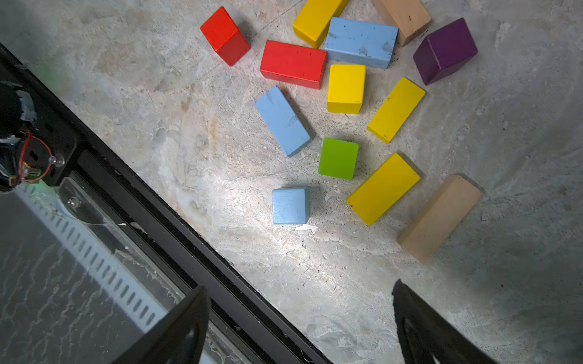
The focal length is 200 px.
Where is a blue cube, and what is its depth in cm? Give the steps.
Pixel: (289, 206)
Edge pixels: (290, 187), (291, 224)
Size in pixels = sqrt((291 - 290)^2 + (224 - 187)^2) = 37 px
Real size: about 3.1 cm
Distance from the camera = focal length * real size / size in pixels = 200 * 3.1 / 37 = 16.8 cm
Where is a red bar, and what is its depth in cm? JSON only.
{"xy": [293, 62], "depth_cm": 19.6}
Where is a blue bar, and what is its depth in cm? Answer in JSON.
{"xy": [282, 121], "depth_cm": 19.8}
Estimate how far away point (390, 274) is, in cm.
19.8
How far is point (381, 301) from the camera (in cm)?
20.0
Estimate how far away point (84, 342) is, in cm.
24.6
